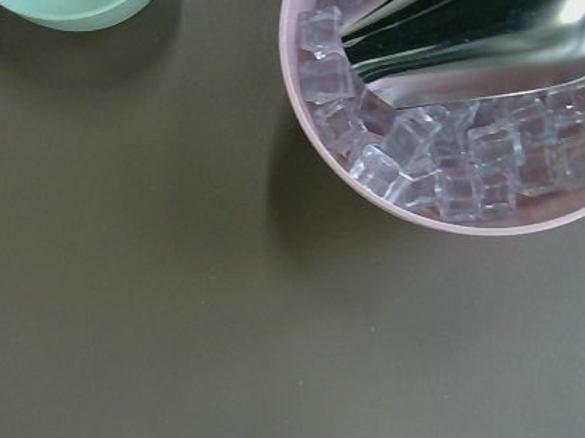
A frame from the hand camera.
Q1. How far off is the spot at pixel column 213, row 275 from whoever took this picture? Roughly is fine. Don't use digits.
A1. Forty centimetres.

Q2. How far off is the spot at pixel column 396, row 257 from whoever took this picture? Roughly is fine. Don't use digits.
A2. Forty centimetres.

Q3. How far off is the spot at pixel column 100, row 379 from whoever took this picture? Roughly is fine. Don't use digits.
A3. Thirty-nine centimetres.

